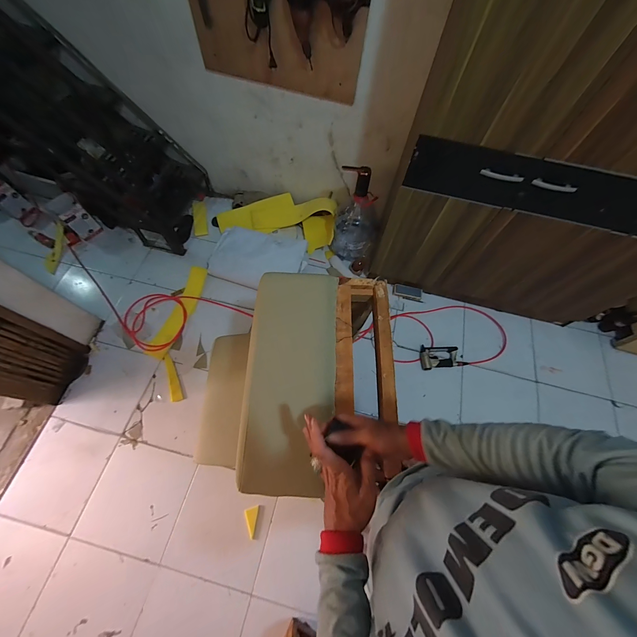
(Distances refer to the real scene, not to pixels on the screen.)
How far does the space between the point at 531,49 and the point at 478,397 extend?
1334 mm

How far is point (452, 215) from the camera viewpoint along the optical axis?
3.711ft

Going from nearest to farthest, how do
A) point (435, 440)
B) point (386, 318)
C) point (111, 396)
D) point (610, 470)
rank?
point (610, 470)
point (435, 440)
point (386, 318)
point (111, 396)

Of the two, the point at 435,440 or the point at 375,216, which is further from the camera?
the point at 375,216

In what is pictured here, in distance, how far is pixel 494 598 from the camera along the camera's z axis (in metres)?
0.188

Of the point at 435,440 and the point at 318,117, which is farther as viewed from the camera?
the point at 318,117

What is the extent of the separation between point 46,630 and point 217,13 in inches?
97.12

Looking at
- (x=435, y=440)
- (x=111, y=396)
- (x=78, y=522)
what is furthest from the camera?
(x=111, y=396)

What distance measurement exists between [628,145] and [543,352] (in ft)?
3.453

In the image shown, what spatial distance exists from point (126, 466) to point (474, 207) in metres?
1.847

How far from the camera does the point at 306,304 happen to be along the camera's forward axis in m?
0.763

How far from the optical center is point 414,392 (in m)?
1.415

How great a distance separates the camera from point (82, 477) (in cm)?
122.0

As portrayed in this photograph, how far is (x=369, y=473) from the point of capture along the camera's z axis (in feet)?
1.417

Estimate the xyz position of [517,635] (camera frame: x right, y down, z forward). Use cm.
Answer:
(11.8, 18.8, 16.4)

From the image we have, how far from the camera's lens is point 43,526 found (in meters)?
1.138

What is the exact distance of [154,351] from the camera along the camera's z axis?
146.4 cm

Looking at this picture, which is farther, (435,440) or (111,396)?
(111,396)

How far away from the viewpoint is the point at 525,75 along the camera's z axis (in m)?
0.727

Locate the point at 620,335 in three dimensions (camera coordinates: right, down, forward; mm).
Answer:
(1667, 94, 1523)

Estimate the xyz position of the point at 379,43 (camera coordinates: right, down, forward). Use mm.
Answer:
(235, -1058, 1063)

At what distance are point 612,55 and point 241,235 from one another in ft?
4.864

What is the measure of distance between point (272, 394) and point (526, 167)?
106.0 cm
